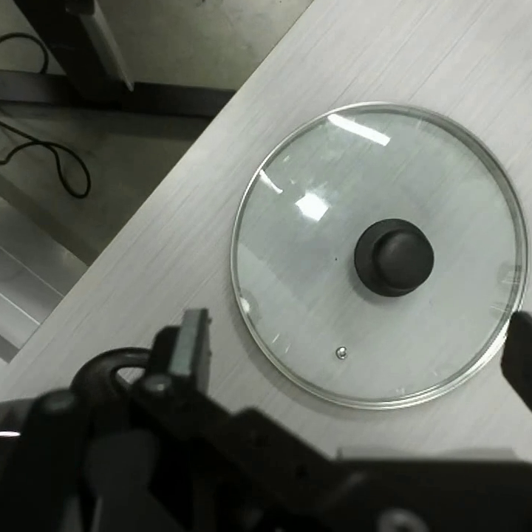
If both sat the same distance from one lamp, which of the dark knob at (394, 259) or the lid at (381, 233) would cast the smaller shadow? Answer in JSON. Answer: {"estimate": "the dark knob"}
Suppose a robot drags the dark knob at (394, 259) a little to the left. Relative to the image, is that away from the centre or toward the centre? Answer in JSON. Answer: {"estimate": "toward the centre"}
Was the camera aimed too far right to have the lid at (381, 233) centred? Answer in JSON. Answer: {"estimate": "no"}
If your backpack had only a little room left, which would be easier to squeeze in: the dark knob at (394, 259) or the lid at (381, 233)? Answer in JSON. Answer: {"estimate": "the dark knob"}
